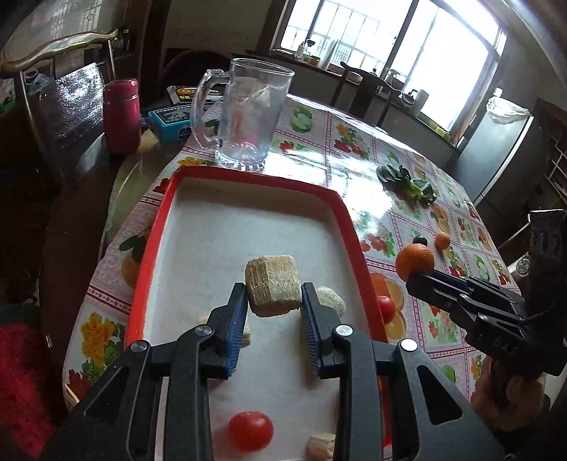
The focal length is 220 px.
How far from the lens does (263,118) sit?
0.825 feet

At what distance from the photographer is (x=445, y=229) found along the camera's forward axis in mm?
395

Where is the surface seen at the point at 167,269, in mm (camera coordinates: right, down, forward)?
(-96, 34, 181)

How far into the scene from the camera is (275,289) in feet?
0.356

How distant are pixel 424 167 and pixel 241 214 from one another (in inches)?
22.87

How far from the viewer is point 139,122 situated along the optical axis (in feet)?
0.982

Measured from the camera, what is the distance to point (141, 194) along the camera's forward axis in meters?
0.234

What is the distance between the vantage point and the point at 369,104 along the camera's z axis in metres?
1.224

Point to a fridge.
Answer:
(496, 160)

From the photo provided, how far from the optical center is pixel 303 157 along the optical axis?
1.221ft

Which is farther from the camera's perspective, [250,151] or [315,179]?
[315,179]

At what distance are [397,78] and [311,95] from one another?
75.2cm

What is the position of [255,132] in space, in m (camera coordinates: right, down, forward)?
(-0.022, -0.131, 0.265)

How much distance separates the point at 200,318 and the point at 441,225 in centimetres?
52.2

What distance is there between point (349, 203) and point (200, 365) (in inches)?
12.52

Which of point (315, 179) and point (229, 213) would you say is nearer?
point (229, 213)

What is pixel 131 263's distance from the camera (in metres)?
0.174

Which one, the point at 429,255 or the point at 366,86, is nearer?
the point at 429,255
